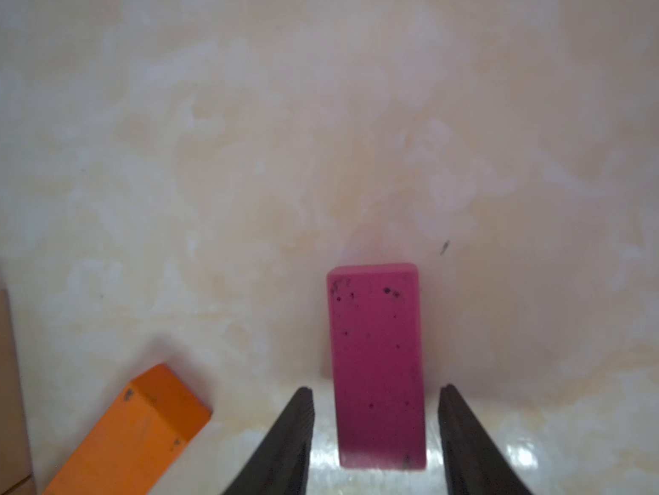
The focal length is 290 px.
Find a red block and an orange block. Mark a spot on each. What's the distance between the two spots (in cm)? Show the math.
Red block: pixel (373, 294), depth ≈ 8.9 cm
Orange block: pixel (138, 439), depth ≈ 10.1 cm
Difference across the image ≈ 9.7 cm
Depth difference = 10.1 − 8.9 = 1.2 cm
Distance = √(difference across the image² + depth difference²) = √(9.7² + 1.2²) = 9.8 cm
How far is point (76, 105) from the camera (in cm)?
11.0
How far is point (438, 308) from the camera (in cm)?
10.2
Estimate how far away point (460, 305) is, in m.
0.10
